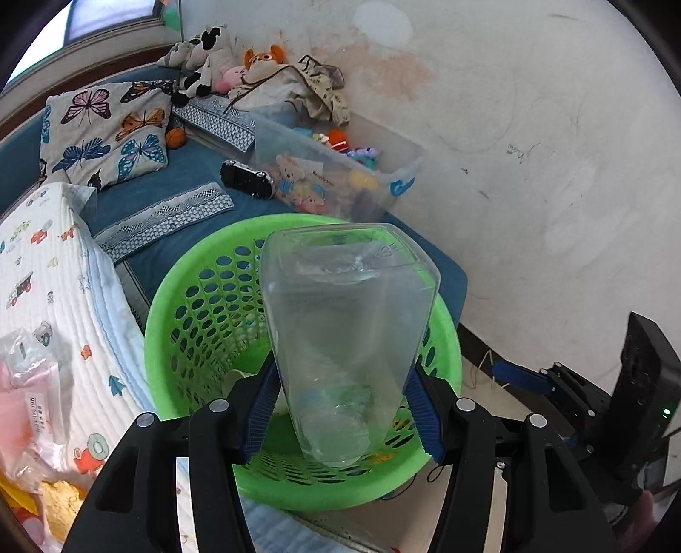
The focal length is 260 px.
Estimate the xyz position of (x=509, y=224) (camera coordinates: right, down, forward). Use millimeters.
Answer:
(501, -193, 642)

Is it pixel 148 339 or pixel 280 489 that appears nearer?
pixel 280 489

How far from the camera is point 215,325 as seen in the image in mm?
280

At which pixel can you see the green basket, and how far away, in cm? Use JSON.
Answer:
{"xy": [170, 323], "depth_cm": 17.9}

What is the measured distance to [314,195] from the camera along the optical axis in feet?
2.055

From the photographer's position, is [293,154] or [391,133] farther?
[391,133]

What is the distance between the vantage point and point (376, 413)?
0.354ft

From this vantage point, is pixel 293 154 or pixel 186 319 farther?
pixel 293 154

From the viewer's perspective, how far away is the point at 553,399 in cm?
14.8

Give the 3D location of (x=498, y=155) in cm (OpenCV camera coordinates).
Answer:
(43.0, -36.4, 54.6)

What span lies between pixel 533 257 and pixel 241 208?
2.896 feet

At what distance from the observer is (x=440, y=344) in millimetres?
235

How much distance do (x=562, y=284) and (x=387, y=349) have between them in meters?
0.881

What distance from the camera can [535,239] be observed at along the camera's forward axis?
0.611m

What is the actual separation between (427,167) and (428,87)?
0.252 m

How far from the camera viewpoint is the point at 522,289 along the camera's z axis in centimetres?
72.4

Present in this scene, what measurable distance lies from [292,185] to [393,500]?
0.992 metres

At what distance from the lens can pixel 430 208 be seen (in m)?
0.766
